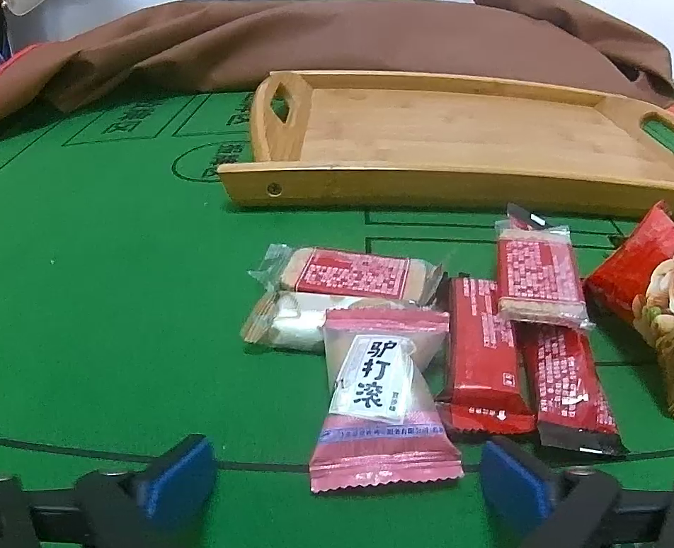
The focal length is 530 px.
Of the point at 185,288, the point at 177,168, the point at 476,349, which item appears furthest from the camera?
the point at 177,168

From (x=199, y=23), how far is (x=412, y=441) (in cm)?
50.4

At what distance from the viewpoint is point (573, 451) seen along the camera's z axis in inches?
6.14

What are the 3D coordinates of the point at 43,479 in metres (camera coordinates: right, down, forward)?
(-0.102, 0.068, 0.151)

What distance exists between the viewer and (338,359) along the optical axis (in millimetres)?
174

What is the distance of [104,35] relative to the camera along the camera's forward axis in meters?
0.489

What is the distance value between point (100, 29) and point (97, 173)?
252 millimetres

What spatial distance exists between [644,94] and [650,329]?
1.563 feet

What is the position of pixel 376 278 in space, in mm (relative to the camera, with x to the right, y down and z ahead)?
(18, 2, 236)

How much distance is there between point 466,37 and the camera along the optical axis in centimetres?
55.4

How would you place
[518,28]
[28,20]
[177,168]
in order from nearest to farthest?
1. [177,168]
2. [518,28]
3. [28,20]

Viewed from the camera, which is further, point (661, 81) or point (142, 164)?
point (661, 81)

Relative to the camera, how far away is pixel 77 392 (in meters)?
0.186

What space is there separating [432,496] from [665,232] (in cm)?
14.7

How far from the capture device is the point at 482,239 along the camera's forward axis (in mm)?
278

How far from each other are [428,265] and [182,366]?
12.0 cm

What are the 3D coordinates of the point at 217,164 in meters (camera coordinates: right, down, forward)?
(-0.086, -0.079, 0.369)

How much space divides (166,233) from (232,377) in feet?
0.413

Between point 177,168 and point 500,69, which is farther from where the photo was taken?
point 500,69

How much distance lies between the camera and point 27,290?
0.800ft

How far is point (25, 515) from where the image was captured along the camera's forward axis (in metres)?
0.074

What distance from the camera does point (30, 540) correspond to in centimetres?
6.7

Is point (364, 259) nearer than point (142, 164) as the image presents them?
Yes
